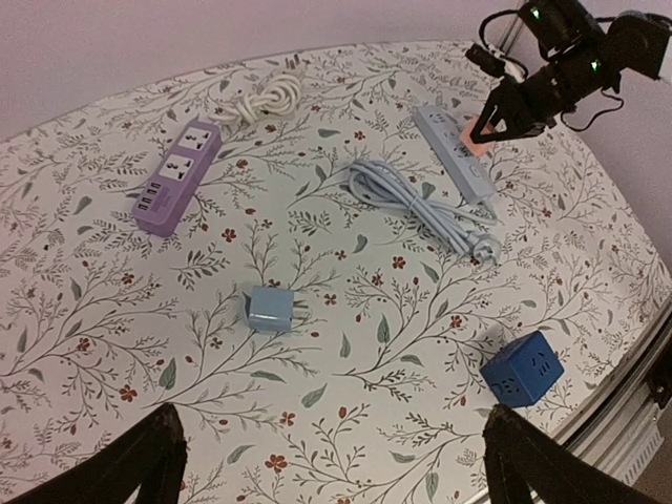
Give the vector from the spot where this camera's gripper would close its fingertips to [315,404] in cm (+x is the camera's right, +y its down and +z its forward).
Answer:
(-1.7, 10.2, 23.5)

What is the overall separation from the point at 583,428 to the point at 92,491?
0.51 metres

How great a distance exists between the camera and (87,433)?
0.27 meters

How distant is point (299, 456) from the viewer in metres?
0.30

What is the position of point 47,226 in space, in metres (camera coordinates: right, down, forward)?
(-0.370, -0.026, 0.363)

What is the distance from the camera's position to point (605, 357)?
1.285 ft

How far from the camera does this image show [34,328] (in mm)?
306

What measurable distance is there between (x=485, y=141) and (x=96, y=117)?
0.58 m

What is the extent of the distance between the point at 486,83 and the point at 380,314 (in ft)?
1.77

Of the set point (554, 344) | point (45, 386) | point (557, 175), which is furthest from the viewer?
point (557, 175)

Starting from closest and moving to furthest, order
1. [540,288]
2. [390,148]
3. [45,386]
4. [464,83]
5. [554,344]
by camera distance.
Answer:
[45,386], [554,344], [540,288], [390,148], [464,83]

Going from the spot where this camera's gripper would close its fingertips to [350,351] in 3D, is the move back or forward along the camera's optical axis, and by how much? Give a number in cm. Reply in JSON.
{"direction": "forward", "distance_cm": 26.5}

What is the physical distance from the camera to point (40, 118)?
1.401 ft

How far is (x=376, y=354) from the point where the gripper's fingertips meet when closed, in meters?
0.28

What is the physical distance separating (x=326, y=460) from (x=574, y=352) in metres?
0.35

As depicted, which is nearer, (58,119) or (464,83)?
(58,119)

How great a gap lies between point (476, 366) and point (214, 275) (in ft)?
1.01

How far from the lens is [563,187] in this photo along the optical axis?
0.53 m

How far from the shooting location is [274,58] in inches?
22.11

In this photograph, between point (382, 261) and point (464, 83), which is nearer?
point (382, 261)

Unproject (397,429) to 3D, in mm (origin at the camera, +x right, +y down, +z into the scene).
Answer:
(65, 185, 326)

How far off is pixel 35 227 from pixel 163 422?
449 mm

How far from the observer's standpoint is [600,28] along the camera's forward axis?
0.861 ft

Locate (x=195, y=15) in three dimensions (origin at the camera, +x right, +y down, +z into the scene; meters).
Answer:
(-0.206, -0.348, 0.436)

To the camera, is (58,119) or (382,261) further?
(58,119)

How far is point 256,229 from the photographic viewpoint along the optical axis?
0.41 metres

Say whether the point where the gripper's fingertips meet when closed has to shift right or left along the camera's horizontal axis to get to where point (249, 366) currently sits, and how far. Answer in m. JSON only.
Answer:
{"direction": "left", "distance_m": 0.083}
